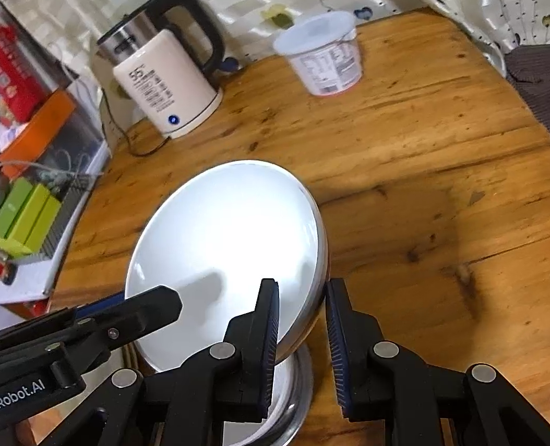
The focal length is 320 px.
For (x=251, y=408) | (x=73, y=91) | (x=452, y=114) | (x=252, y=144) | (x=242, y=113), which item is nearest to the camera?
(x=251, y=408)

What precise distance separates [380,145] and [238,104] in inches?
11.53

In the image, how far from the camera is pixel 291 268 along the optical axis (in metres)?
0.154

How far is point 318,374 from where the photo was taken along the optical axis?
0.225 metres

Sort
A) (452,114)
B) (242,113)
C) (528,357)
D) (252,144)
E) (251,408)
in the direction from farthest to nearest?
(242,113) > (252,144) > (452,114) > (528,357) > (251,408)

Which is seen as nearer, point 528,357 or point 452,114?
point 528,357

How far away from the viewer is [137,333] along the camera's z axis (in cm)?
13.0

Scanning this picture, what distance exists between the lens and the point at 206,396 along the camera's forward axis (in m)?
0.064

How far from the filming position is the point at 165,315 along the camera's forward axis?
14.4cm

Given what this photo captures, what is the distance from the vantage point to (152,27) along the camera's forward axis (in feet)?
1.429

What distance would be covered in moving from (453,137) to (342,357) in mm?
287

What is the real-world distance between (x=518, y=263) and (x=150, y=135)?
683 mm

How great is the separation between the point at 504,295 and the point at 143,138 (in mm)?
696

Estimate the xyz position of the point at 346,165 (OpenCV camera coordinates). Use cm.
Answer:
(7.5, -6.1, 32.9)

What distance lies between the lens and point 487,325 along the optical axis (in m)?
0.182

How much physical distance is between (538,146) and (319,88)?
28.9 cm

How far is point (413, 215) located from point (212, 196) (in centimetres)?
17.4

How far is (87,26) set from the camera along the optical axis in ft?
1.648

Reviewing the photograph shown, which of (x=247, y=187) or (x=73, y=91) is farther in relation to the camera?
(x=73, y=91)

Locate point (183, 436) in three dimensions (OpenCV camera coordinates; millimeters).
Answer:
(-19, 43, 52)

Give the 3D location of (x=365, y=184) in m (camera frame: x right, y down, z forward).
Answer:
(0.088, -0.038, 0.303)

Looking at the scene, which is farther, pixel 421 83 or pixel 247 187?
pixel 421 83

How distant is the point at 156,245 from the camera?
0.583 feet
